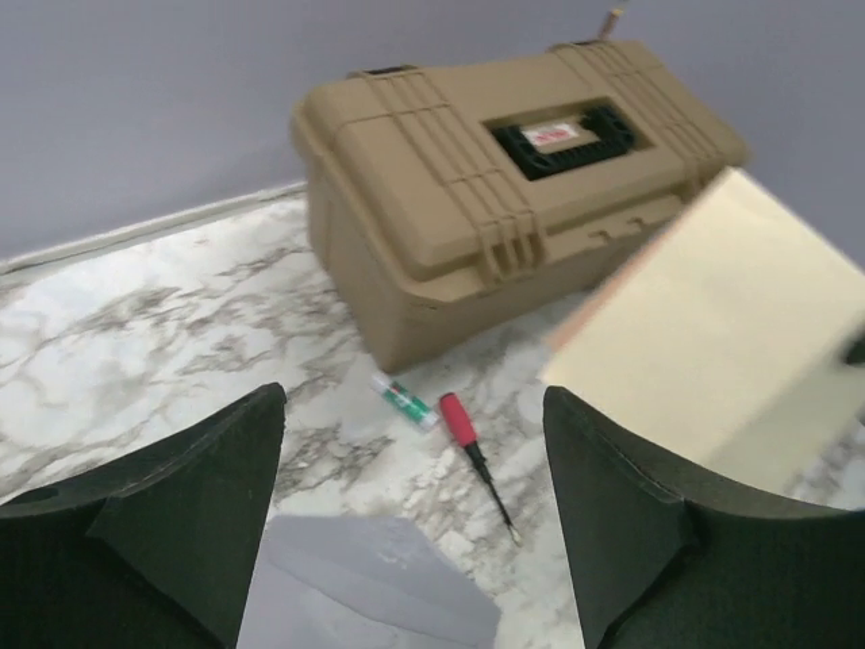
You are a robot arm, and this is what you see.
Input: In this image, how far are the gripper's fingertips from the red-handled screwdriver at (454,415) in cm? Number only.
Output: 39.8
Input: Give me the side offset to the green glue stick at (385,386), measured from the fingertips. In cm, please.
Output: left: 4.6
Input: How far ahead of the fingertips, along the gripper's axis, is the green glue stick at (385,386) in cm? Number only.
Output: 22.9
